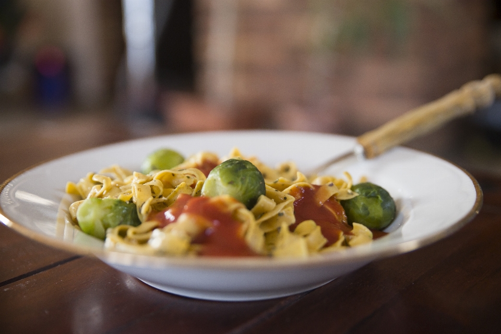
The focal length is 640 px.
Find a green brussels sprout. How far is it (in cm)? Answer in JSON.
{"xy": [236, 181], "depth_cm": 31.4}
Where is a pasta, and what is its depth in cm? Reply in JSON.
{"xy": [223, 213], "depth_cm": 29.7}
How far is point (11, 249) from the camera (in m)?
0.347
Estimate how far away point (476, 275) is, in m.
0.317
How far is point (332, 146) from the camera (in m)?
0.461
